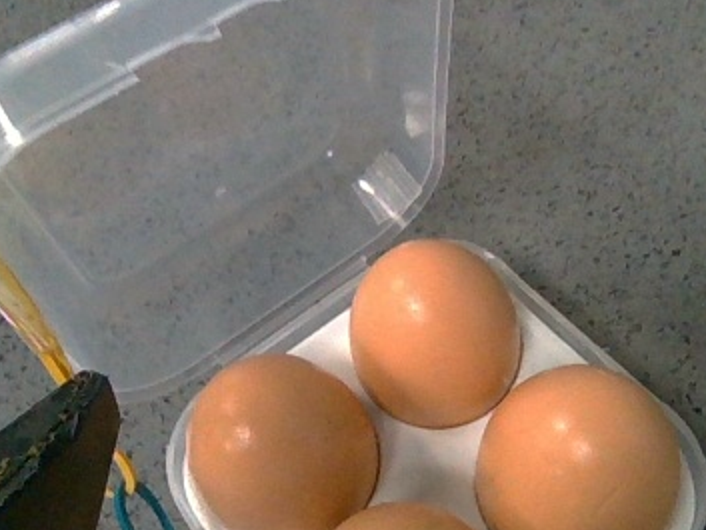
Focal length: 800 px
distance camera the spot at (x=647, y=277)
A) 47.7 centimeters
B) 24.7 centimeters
B
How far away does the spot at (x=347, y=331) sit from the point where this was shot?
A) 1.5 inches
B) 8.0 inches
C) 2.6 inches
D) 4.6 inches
B
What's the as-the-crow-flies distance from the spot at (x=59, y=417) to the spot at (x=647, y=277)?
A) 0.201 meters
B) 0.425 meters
A
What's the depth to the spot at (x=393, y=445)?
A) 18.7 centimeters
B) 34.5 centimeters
A
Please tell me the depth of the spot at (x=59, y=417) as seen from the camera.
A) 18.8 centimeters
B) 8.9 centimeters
B
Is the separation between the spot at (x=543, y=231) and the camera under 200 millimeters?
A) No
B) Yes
A
